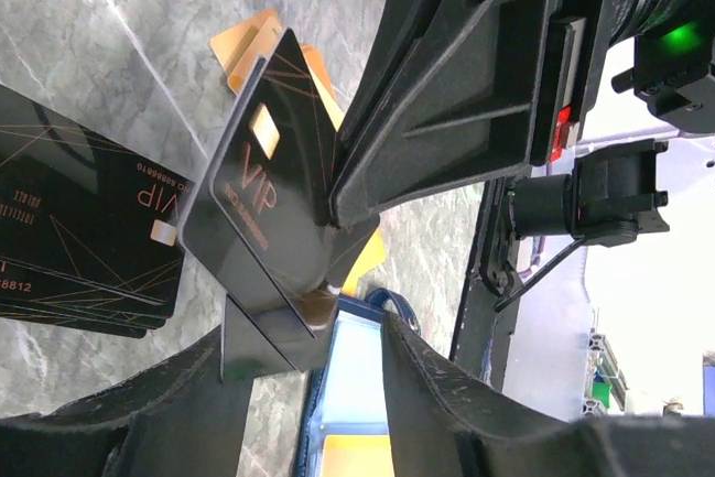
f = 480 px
Input: Compute the distance along the gripper's forward axis from the finger tips to the black VIP card at pixel (49, 201).
Output: 39 millimeters
Input: In which lateral direction, left or right, does the black VIP card at pixel (49, 201) sit relative to the gripper?
Output: left
